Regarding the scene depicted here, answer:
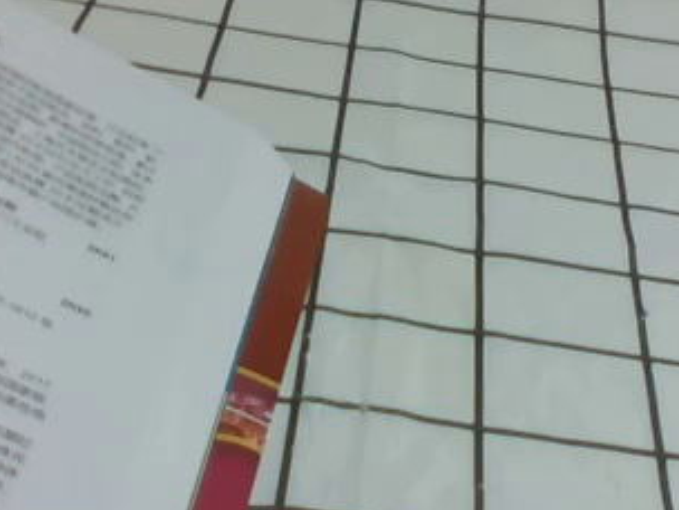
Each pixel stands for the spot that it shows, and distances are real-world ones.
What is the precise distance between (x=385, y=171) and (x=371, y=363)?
97mm

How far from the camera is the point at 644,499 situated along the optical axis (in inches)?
13.10

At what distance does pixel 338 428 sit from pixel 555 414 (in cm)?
6.1

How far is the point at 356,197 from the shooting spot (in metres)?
0.425

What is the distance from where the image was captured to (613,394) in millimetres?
365

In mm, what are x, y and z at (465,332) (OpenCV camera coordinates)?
(35, 21, 377)

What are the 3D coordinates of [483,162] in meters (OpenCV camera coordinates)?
(0.048, -0.031, 0.453)

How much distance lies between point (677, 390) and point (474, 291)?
2.55 inches

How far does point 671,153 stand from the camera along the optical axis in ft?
1.557

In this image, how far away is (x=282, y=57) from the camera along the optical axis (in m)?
0.492

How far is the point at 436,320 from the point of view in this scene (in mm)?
380

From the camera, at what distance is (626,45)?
534mm

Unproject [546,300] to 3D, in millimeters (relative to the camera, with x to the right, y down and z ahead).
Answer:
(60, 13, 395)

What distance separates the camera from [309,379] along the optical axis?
1.158 ft

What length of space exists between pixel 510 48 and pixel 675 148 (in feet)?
0.261

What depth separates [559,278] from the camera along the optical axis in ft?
1.330

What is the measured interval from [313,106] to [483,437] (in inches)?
6.48

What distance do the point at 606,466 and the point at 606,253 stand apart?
0.096 m
